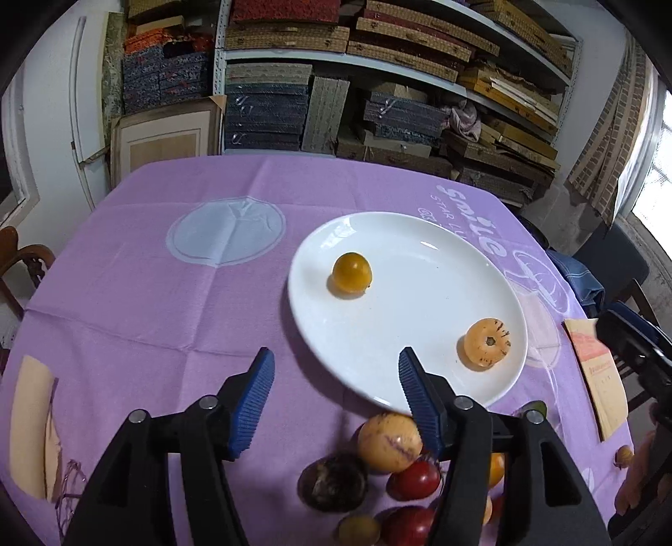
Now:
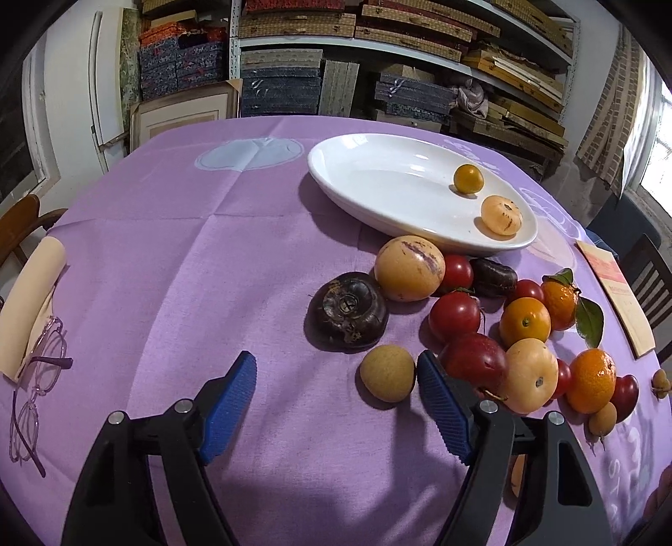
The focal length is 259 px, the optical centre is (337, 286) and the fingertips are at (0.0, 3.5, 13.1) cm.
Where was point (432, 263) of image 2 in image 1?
[409, 455]
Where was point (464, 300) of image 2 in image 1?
[426, 471]
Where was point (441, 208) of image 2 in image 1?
[429, 326]
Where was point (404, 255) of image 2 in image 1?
[385, 451]
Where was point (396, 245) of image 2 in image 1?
[378, 439]
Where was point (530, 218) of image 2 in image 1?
[520, 331]
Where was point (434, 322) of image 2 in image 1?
[402, 490]
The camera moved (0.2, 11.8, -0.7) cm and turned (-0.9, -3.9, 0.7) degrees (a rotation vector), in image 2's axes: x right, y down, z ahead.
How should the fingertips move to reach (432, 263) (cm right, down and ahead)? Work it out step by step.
Same point in image 1: (409, 455)
Lens distortion: too large to triangulate
Estimated depth ≈ 14.1 cm
Right of the camera ≈ 5.4 cm
Down from the camera ≈ -1.3 cm
From the fingertips = (right, down, depth) - fingertips = (5.4, -1.3, 14.1) - (0.0, 3.5, 13.1) = (5.4, -4.8, 1.0) cm
Between the fingers? no
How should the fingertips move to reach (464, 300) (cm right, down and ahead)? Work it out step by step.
Same point in image 1: (426, 471)
Lens distortion: too large to triangulate
Estimated depth ≈ 13.6 cm
Right of the camera ≈ 7.3 cm
Down from the camera ≈ 0.8 cm
From the fingertips = (right, down, depth) - fingertips = (7.3, 0.8, 13.6) - (0.0, 3.5, 13.1) = (7.3, -2.7, 0.5) cm
Between the fingers? no
